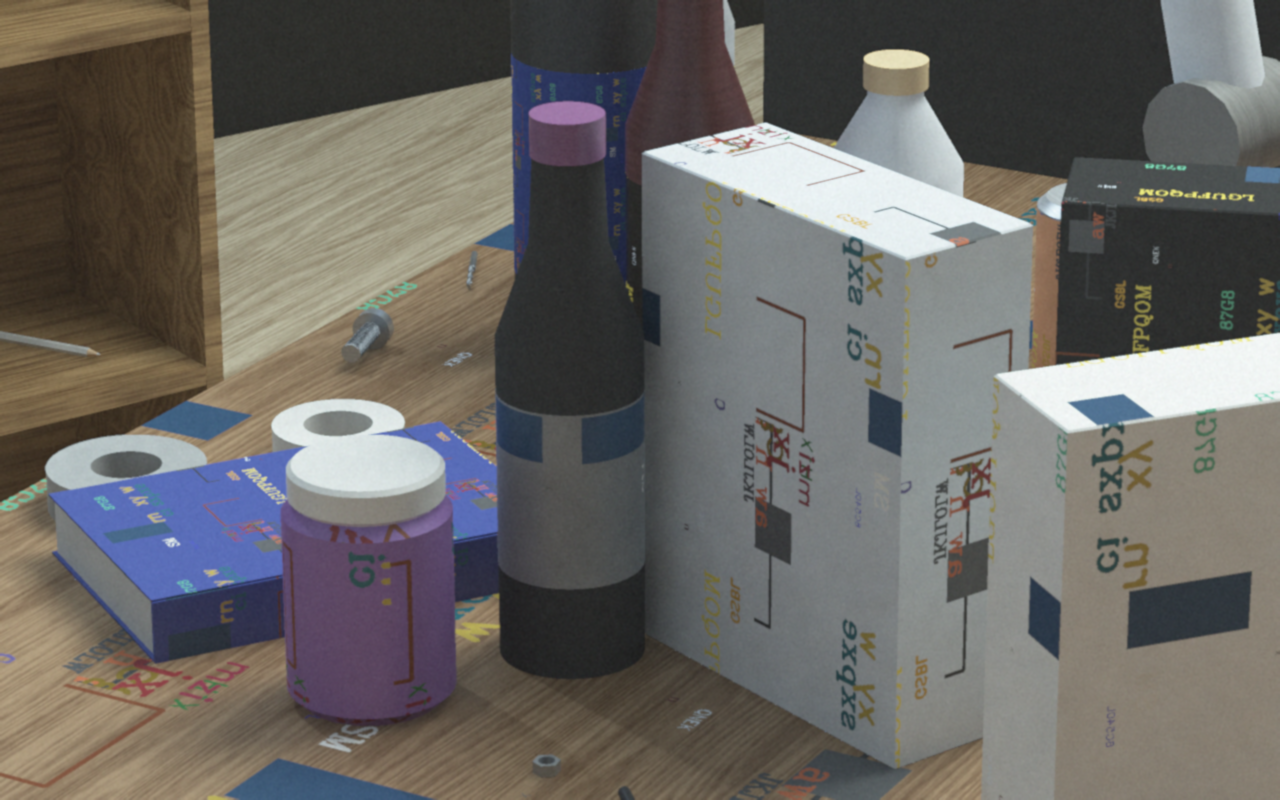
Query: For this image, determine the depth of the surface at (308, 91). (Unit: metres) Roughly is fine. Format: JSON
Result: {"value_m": 4.8}
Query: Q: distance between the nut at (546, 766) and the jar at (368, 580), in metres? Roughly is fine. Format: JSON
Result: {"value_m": 0.1}
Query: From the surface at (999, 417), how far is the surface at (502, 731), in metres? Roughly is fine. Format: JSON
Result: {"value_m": 0.3}
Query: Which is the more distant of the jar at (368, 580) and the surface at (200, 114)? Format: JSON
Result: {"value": "surface at (200, 114)"}
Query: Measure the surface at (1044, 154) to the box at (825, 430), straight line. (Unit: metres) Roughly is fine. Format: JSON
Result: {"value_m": 0.8}
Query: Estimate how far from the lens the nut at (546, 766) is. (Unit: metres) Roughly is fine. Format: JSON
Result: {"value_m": 1.6}
